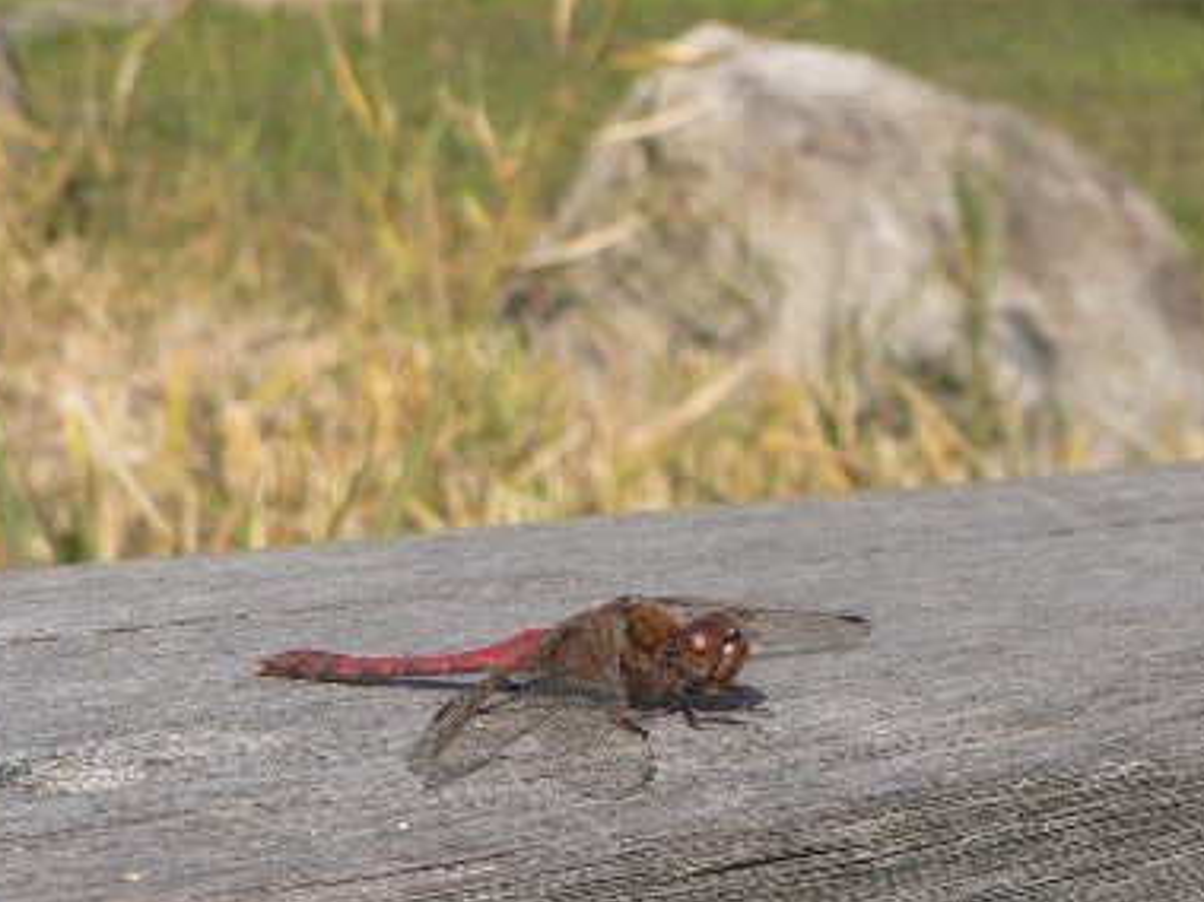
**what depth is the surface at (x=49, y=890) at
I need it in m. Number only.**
0.218

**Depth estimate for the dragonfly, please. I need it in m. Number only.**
0.253

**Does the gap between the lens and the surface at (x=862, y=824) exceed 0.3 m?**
No

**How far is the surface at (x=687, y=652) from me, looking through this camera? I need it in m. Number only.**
0.252

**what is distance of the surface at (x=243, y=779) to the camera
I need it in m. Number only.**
0.237

